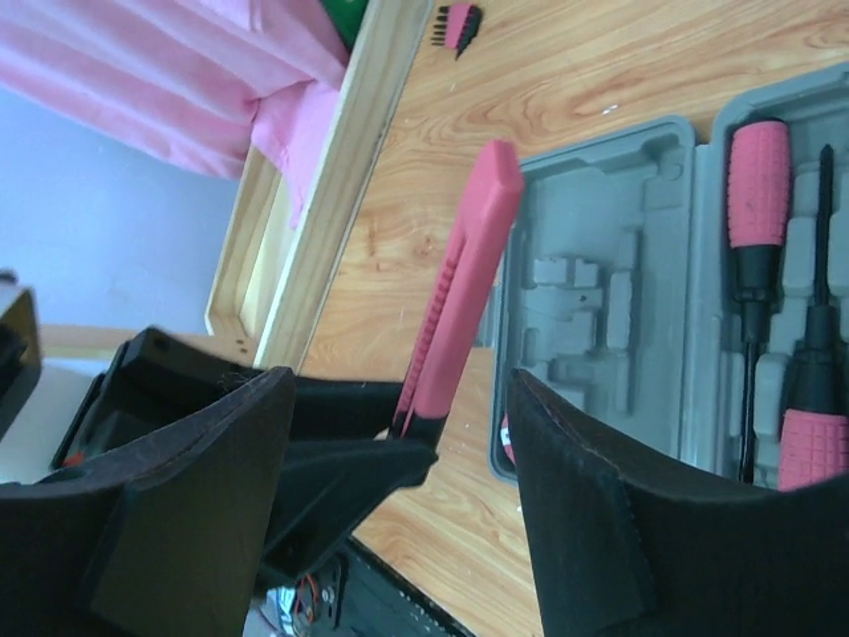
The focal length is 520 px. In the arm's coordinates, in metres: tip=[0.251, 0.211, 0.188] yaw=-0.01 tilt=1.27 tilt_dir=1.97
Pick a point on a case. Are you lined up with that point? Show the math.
Case: pixel (614, 305)
Going straight down, the gripper lands at: (666, 397)
Gap right in the picture ≈ -0.026 m
Gap up in the picture ≈ 0.050 m
Picture right, in the arm's axes = (cos(yaw), sin(yaw)) = (cos(-0.01), sin(-0.01)) = (1.000, -0.010)
Picture up, in the arm's axes = (-sin(yaw), cos(yaw)) = (0.010, 1.000)
Move = gap right × picture right + gap up × picture up = -0.026 × (1.000, -0.010) + 0.050 × (0.010, 1.000) = (-0.025, 0.050) m
Target = tip + move = (0.251, 0.211) + (-0.025, 0.050) = (0.226, 0.261) m
Distance to move = √((-0.025)² + 0.050²) = 0.056 m
Lined up (within 0.02 m)? 0.056 ≥ 0.02, so no
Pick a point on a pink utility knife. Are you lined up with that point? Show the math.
Pink utility knife: pixel (491, 199)
Going straight down, the gripper lands at: (666, 397)
Gap right in the picture ≈ 0.024 m (measured in the arm's xy plane; from this camera angle, the point appears left of the landing spot)
Gap up in the picture ≈ 0.052 m
Picture right, in the arm's axes = (cos(yaw), sin(yaw)) = (cos(-0.01), sin(-0.01)) = (1.000, -0.010)
Picture up, in the arm's axes = (-sin(yaw), cos(yaw)) = (0.010, 1.000)
Move = gap right × picture right + gap up × picture up = 0.024 × (1.000, -0.010) + 0.052 × (0.010, 1.000) = (0.025, 0.052) m
Target = tip + move = (0.251, 0.211) + (0.025, 0.052) = (0.276, 0.263) m
Distance to move = √(0.025² + 0.052²) = 0.058 m
Lined up (within 0.02 m)? 0.058 ≥ 0.02, so no
